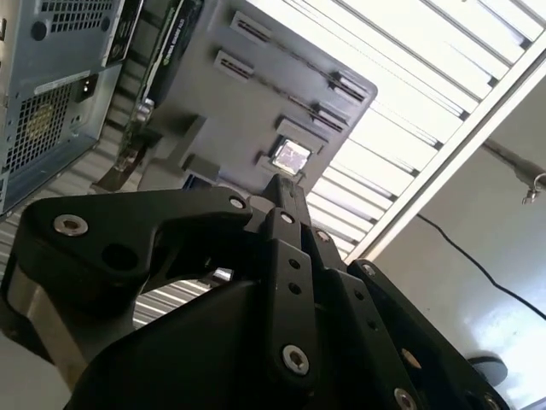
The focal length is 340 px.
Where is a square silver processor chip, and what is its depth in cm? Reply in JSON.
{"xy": [291, 157], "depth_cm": 36.6}
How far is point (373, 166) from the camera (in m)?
0.392
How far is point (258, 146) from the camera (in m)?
0.372
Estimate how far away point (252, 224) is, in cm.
11.5
